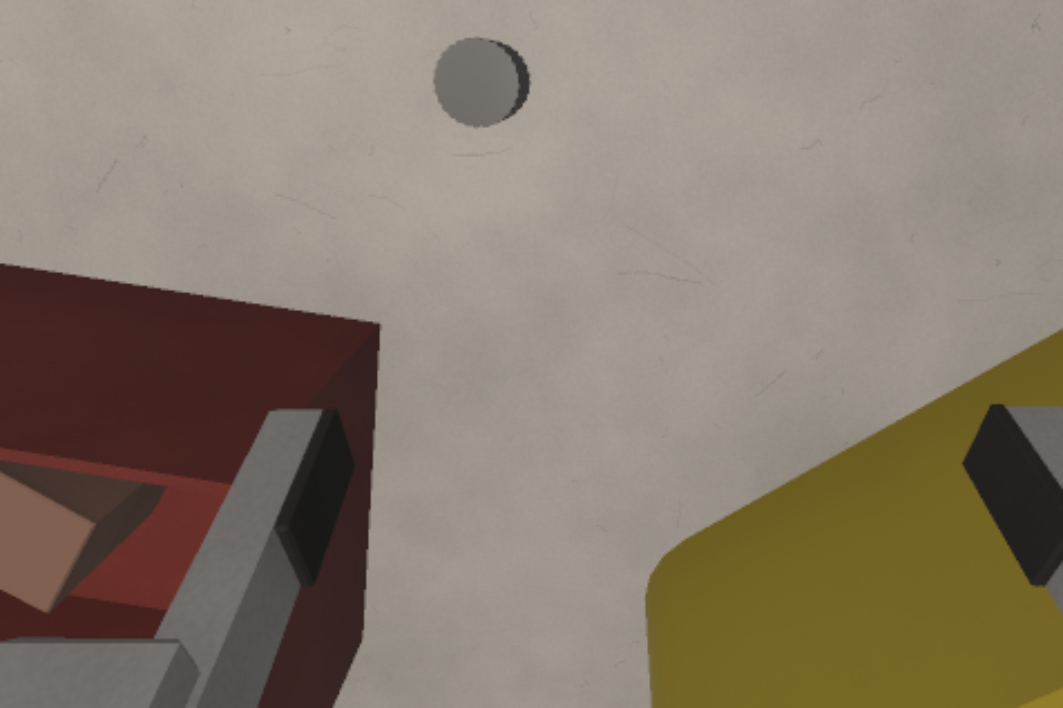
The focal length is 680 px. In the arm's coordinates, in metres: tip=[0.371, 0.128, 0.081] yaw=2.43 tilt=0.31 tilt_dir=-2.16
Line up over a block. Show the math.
Block: at (41, 525)
Spot straight below the gripper: (638, 278)
Offset right in the picture ~ -0.133 m
Offset up in the picture ~ -0.045 m
Picture right, in the arm's axes = (cos(yaw), sin(yaw)) = (cos(2.43), sin(2.43)) = (-0.757, 0.653)
Picture up, in the arm's axes = (-sin(yaw), cos(yaw)) = (-0.653, -0.757)
Move = offset right * picture right + offset up * picture up = -0.133 * (-0.757, 0.653) + (-0.045) * (-0.653, -0.757) = (0.130, -0.053) m
New position = tip + move = (0.371, 0.128) + (0.130, -0.053) = (0.501, 0.075) m
Length of the move = sqrt(0.130**2 + (-0.053)**2) = 0.140 m
Lined up to begin with (within 0.02 m)? 0.140 >= 0.02, so no
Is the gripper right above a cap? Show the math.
Cap: at (481, 81)
Spot straight below the gripper: (638, 278)
Offset right in the picture ~ -0.033 m
Offset up in the picture ~ 0.047 m
Picture right, in the arm's axes = (cos(yaw), sin(yaw)) = (cos(2.43), sin(2.43)) = (-0.757, 0.653)
Picture up, in the arm's axes = (-sin(yaw), cos(yaw)) = (-0.653, -0.757)
Move = offset right * picture right + offset up * picture up = -0.033 * (-0.757, 0.653) + 0.047 * (-0.653, -0.757) = (-0.006, -0.057) m
New position = tip + move = (0.371, 0.128) + (-0.006, -0.057) = (0.365, 0.071) m
Length of the move = sqrt((-0.006)**2 + (-0.057)**2) = 0.057 m
Lined up (within 0.02 m)? 0.057 >= 0.02, so no
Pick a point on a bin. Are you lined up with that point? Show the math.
Bin: at (97, 414)
Spot straight below the gripper: (638, 278)
Offset right in the picture ~ -0.097 m
Offset up in the picture ~ -0.007 m
Picture right, in the arm's axes = (cos(yaw), sin(yaw)) = (cos(2.43), sin(2.43)) = (-0.757, 0.653)
Picture up, in the arm's axes = (-sin(yaw), cos(yaw)) = (-0.653, -0.757)
Move = offset right * picture right + offset up * picture up = -0.097 * (-0.757, 0.653) + (-0.007) * (-0.653, -0.757) = (0.078, -0.058) m
New position = tip + move = (0.371, 0.128) + (0.078, -0.058) = (0.449, 0.070) m
Length of the move = sqrt(0.078**2 + (-0.058)**2) = 0.097 m
Lined up (within 0.02 m)? 0.097 >= 0.02, so no
